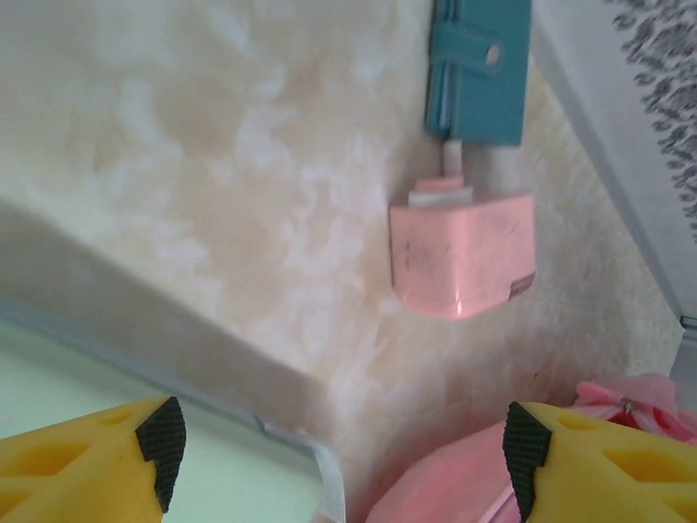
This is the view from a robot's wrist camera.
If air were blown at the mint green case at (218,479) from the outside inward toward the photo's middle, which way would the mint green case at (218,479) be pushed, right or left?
right

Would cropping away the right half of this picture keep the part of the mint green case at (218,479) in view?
yes

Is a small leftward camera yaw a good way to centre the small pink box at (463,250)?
no

